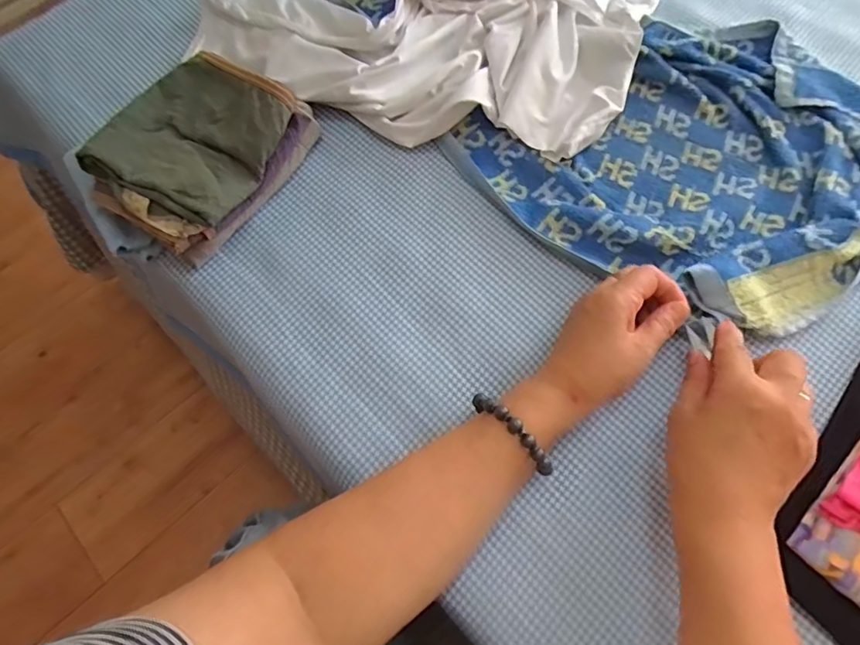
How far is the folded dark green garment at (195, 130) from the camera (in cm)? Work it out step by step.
Endpoints: (120, 110), (255, 190)
Physical size ~ 13.2 cm
Size in the image = sqrt((255 - 120)**2 + (190 - 110)**2) = 157 px
Focal length ~ 520 px
Distance = focal length * physical size / size in the image = 520 * 13.2 / 157 = 43.7 cm
